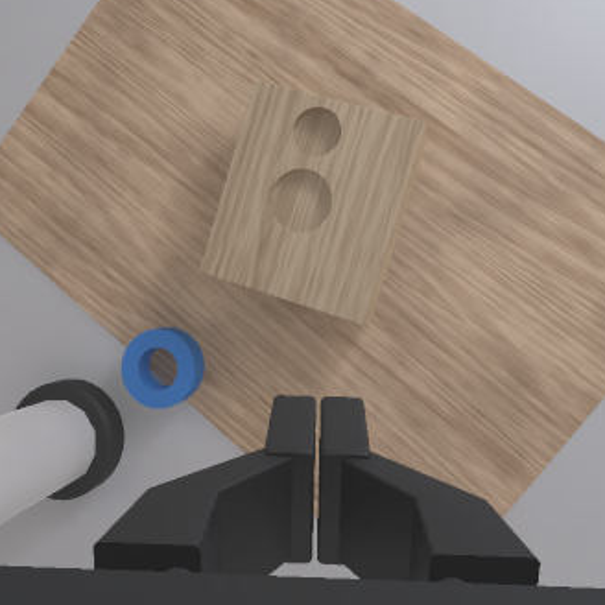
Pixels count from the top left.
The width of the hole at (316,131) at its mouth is 3.3 centimeters.
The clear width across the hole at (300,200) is 4.3 centimeters.
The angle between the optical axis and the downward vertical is 12°.
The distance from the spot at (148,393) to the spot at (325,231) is 18.6 centimeters.
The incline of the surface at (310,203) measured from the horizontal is 0°.
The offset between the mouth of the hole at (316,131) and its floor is 1.0 centimeters.
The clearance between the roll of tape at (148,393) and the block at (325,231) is 5.5 centimeters.
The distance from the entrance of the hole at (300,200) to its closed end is 0.7 centimeters.
